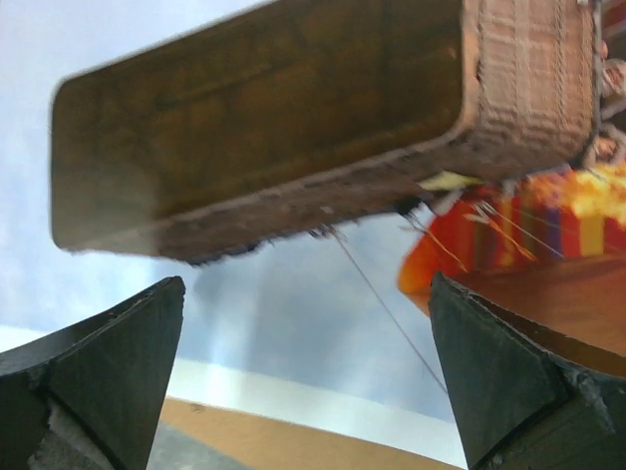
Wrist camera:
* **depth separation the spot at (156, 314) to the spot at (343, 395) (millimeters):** 56
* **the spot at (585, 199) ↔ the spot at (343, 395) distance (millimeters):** 118
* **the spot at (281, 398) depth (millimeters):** 182
